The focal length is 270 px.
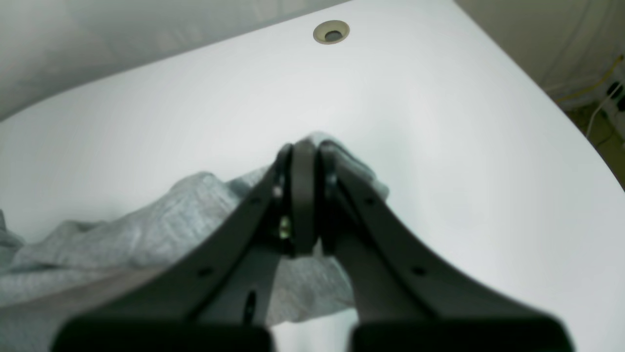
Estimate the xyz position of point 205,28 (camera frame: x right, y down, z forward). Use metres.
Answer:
(-0.233, -0.319, 0.575)

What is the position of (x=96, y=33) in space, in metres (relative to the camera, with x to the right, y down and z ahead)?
(-0.446, -0.293, 0.543)

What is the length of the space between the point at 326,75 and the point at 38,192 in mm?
484

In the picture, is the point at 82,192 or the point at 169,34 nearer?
the point at 82,192

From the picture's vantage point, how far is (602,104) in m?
1.080

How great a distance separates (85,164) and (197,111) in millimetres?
192

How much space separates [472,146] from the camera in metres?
0.335

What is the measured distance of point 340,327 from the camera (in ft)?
0.822

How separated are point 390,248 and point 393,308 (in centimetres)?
1.3

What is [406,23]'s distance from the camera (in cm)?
46.6

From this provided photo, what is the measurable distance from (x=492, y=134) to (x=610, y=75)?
1.183 metres

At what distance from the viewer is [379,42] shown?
0.452 metres

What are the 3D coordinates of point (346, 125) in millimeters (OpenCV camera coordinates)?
(48, -72, 378)

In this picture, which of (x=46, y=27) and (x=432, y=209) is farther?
(x=46, y=27)

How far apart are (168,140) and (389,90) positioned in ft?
1.135

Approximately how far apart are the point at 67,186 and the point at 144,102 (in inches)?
6.92

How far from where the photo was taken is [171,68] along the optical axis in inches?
19.91

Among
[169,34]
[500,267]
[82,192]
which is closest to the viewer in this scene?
[500,267]

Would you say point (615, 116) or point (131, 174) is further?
point (615, 116)

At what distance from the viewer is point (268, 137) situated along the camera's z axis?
1.273ft

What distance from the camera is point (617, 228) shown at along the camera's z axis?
0.884 feet

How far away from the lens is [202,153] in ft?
1.286

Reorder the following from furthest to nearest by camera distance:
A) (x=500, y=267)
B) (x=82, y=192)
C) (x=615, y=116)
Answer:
(x=615, y=116) > (x=82, y=192) > (x=500, y=267)
